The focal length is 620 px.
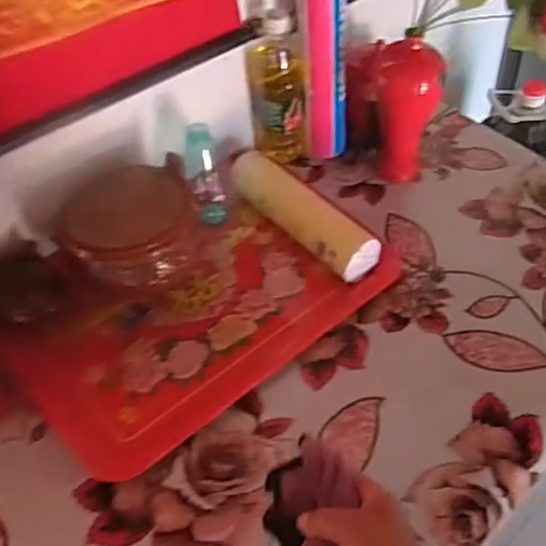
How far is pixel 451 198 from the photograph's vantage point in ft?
2.795

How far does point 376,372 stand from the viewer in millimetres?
692

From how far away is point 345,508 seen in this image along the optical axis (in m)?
0.445

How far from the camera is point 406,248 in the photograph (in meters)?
0.800

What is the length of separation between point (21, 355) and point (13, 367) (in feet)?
0.051

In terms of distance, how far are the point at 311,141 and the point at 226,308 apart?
0.298 metres

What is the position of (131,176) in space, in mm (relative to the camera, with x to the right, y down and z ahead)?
(-154, -107, 727)

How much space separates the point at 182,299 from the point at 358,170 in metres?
0.321

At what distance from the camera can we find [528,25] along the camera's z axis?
626 millimetres

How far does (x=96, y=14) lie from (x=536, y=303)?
1.909 ft

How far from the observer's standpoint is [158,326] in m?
0.756

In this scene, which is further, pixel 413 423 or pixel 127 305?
pixel 127 305

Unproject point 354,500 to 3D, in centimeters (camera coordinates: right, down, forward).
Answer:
(6.1, 17.0, 44.7)

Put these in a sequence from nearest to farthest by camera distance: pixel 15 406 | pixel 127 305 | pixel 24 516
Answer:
pixel 24 516 → pixel 15 406 → pixel 127 305

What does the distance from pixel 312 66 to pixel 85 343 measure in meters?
0.444

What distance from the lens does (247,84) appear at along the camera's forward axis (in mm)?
859

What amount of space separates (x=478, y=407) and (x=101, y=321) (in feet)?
1.456

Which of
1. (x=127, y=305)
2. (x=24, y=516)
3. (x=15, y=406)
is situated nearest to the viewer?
(x=24, y=516)

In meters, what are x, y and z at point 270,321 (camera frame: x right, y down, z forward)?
(0.000, 0.060, 0.750)

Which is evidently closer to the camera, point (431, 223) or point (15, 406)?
point (15, 406)

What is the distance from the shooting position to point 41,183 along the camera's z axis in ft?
2.514

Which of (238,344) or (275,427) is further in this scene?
(238,344)

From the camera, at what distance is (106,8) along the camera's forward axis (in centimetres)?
68.3
